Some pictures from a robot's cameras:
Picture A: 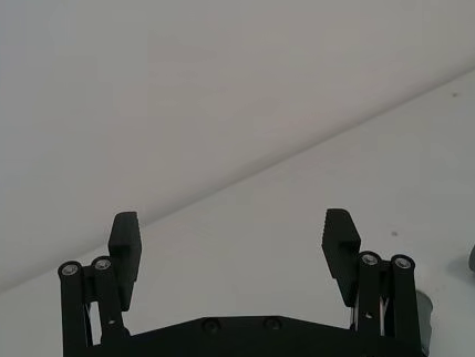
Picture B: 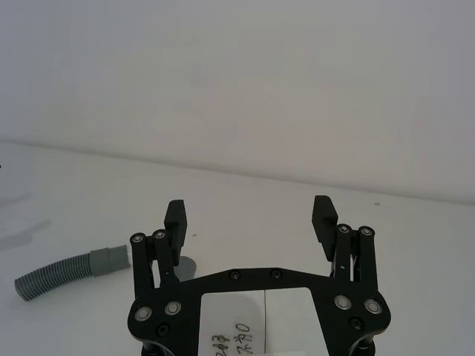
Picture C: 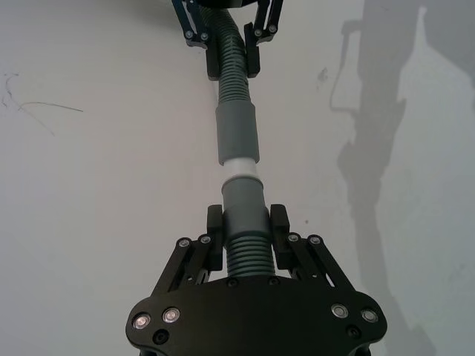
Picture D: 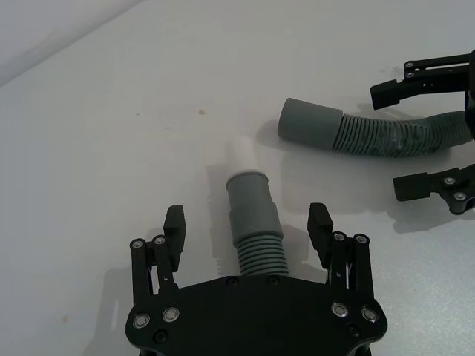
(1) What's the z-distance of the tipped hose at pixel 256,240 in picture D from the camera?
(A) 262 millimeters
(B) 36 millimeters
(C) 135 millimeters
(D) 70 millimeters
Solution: (C)
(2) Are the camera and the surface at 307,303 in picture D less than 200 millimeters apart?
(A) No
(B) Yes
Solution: (B)
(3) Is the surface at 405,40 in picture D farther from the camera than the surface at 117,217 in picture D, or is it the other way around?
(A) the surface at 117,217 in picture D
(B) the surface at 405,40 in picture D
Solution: (B)
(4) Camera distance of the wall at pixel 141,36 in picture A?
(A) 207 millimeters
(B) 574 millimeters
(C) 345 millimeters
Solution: (C)
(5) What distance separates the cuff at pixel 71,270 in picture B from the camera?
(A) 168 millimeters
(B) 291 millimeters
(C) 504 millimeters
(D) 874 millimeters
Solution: (B)
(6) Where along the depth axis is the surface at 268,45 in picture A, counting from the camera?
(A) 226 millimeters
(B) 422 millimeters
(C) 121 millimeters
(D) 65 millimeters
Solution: (B)
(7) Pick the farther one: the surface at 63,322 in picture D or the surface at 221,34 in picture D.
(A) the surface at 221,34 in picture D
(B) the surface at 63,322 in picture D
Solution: (A)
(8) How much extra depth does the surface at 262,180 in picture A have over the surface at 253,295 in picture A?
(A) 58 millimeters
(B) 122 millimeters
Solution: (B)
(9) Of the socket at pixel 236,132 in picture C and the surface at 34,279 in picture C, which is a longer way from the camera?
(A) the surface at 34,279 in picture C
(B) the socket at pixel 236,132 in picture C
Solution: (A)
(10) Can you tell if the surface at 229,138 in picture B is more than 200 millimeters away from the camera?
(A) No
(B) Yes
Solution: (B)
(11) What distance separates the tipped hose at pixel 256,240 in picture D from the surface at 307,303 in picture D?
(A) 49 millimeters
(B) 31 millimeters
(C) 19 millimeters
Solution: (A)
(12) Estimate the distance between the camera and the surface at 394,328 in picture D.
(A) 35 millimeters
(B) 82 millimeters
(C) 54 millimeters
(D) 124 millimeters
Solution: (D)
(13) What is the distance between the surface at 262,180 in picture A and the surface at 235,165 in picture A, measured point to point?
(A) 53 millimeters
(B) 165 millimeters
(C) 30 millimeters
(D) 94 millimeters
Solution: (A)
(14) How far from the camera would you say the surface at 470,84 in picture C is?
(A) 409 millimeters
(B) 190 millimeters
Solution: (B)
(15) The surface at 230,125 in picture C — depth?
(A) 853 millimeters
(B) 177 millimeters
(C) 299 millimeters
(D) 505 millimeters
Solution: (B)
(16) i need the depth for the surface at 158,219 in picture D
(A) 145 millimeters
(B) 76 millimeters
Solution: (A)
